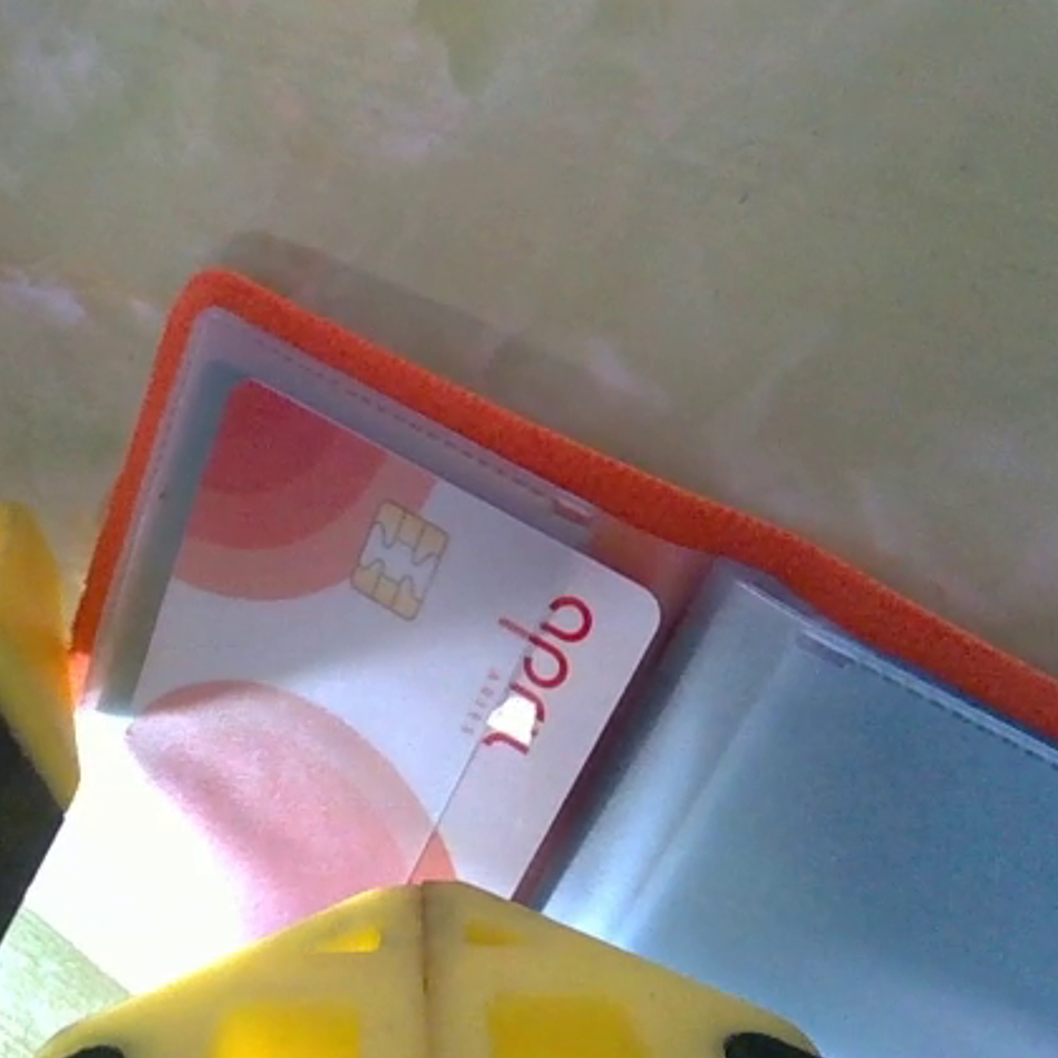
Question: I'm curious how wide the card at (379, 648) is. Report lengths in mm. Tell me briefly.
Answer: Maybe 60 millimetres.

Question: What is the depth value of the card at (379, 648), in mm? Tell me briefly.
Answer: It's 121 millimetres away.

